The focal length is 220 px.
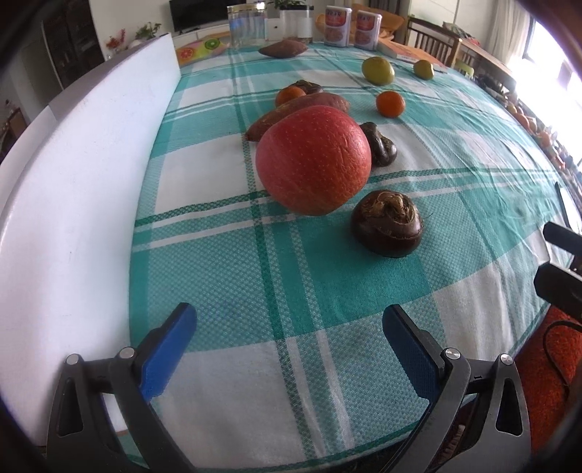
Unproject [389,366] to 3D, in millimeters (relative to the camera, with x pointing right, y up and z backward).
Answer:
(56, -69, -101)

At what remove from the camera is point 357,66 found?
1.020 feet

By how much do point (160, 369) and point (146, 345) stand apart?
0.011 metres

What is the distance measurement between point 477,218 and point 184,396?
0.254 metres

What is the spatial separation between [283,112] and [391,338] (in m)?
0.174

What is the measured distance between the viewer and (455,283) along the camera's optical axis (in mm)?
120

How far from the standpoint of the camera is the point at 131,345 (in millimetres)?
103

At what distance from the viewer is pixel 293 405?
0.306ft

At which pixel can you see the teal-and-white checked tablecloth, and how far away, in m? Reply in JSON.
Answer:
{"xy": [327, 382], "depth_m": 0.099}

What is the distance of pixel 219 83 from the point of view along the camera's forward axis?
10.32 inches

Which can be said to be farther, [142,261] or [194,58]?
[194,58]

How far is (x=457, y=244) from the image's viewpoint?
0.134m

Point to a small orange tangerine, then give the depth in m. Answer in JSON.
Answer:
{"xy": [390, 104], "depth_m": 0.199}

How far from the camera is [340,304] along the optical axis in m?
0.119

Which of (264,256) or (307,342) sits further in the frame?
(264,256)

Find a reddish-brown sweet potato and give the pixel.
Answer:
[302, 109]

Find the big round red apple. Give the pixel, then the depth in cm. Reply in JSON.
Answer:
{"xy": [313, 160], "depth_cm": 10.1}

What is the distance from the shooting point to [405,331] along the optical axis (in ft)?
0.272

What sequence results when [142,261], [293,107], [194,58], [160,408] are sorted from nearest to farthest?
[160,408]
[142,261]
[293,107]
[194,58]

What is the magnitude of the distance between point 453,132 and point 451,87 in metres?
0.290

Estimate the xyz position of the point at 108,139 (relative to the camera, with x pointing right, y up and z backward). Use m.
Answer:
(-0.125, 0.071, -0.107)
